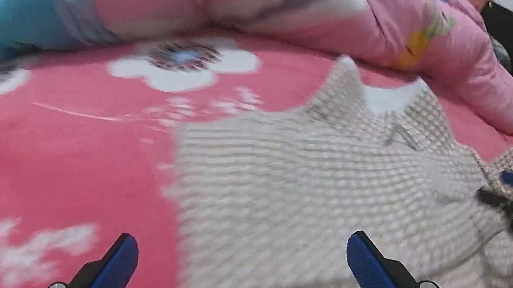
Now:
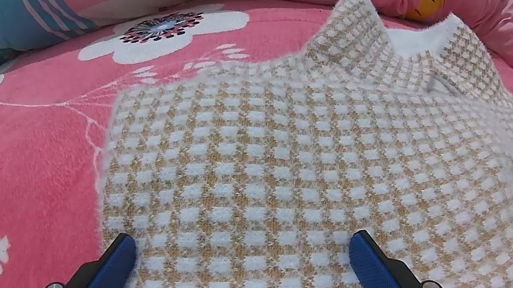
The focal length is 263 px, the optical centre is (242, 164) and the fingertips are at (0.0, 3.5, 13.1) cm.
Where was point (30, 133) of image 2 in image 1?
[85, 141]
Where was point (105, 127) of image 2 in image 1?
[162, 151]
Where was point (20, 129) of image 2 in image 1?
[76, 136]
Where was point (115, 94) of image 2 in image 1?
[159, 120]
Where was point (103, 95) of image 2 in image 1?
[148, 119]
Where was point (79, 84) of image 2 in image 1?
[121, 103]
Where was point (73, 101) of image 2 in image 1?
[121, 119]
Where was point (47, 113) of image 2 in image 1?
[98, 126]
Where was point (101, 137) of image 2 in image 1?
[157, 157]
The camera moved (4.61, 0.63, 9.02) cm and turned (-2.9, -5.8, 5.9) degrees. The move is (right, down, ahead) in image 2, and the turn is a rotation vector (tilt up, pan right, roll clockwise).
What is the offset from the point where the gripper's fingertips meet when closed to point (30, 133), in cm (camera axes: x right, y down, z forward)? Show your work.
Same point in image 1: (85, 141)
Lens distortion: too large to triangulate
Depth by eye ~ 18.5 cm
Right of the camera ~ -20.0 cm
Down from the camera ~ -2.9 cm
Offset = (right, down, depth) - fingertips = (-20.0, -2.9, 18.5) - (0.0, 3.5, 13.1) = (-20.0, -6.4, 5.4) cm
Between the fingers? no
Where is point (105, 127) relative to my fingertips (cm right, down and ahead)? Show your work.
Same point in image 1: (162, 151)
Lens distortion: too large to triangulate
Depth by eye ~ 17.5 cm
Right of the camera ~ -10.2 cm
Down from the camera ~ -2.7 cm
Offset = (right, down, depth) - fingertips = (-10.2, -2.7, 17.5) - (0.0, 3.5, 13.1) = (-10.2, -6.2, 4.4) cm
Between the fingers? no
